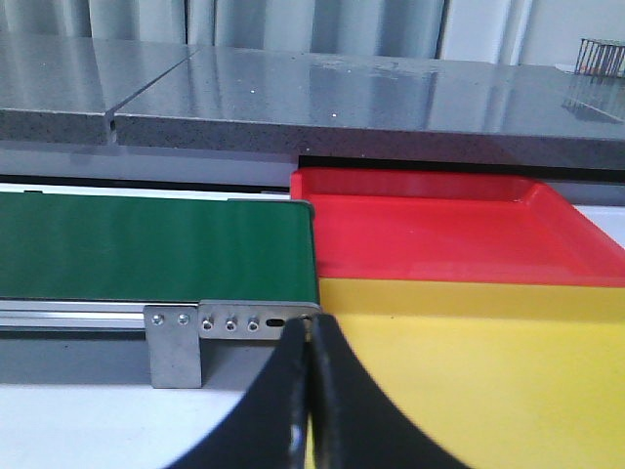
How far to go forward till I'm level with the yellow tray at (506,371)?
~19.9 centimeters
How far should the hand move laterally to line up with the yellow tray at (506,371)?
14.1 centimeters to the right
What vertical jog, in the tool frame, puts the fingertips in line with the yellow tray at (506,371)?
15.7 centimeters down
